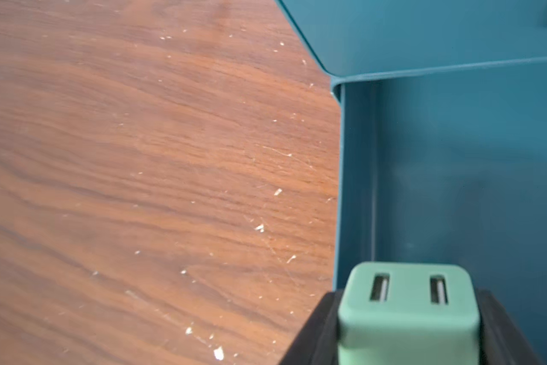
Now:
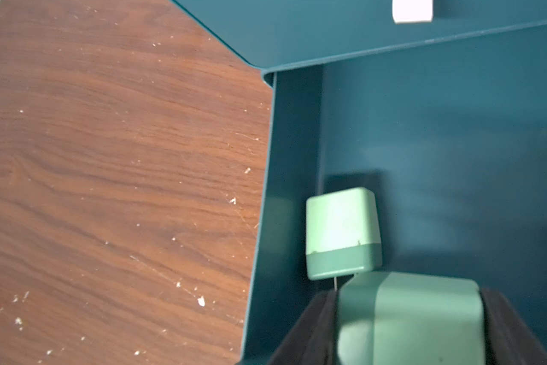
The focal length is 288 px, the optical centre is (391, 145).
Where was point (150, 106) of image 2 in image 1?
[157, 108]
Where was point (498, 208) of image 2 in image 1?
out of view
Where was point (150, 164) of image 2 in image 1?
[155, 177]
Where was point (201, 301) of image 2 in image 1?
[219, 353]
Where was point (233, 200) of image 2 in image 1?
[260, 227]
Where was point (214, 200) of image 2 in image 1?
[236, 226]
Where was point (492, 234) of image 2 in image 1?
out of view
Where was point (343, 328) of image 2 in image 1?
moved
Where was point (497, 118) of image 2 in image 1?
out of view
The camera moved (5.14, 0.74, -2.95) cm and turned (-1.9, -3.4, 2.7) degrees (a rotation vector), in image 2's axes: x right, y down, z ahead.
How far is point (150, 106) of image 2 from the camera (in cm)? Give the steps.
In image 1: (157, 108)
Lens distortion: small
Without the rotation = (157, 108) rotated by (1.9, 3.4, -2.7) degrees = (182, 110)
Disparity in x = 182 - 150 = 32 px
Pixels from centre = 182 - 391 = -209 px
Depth = (focal length * move right - pixels from centre * move ahead) / disparity = (288 * 5.14 - (-209) * (-2.95)) / 32 = (1480.32 - 616.55) / 32 = 863.77 / 32 = 27.0 cm
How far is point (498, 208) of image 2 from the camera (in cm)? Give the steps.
In image 1: out of view, so can't triangulate
Estimated depth ≈ 18.3 cm
